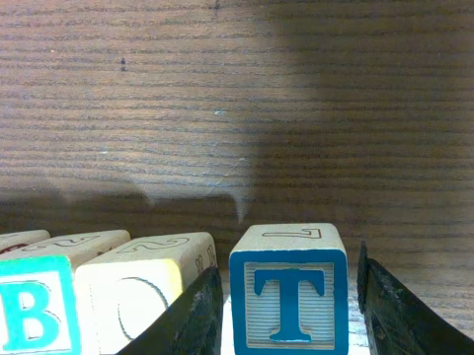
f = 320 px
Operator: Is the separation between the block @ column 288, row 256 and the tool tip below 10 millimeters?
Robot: no
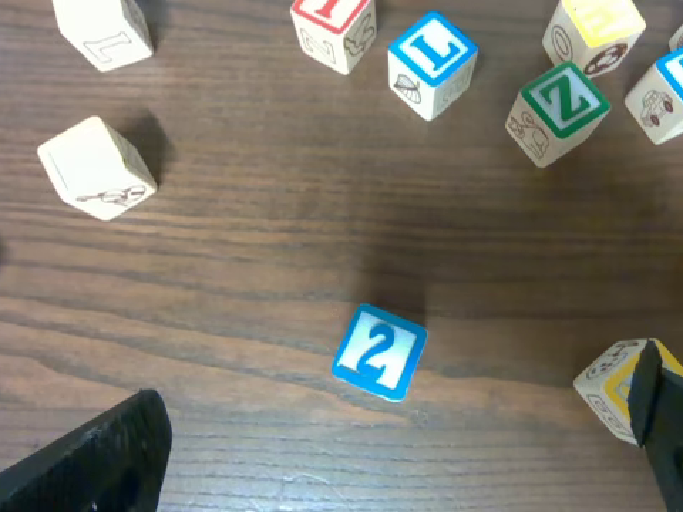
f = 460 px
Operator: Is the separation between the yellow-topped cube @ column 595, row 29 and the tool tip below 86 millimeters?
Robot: no
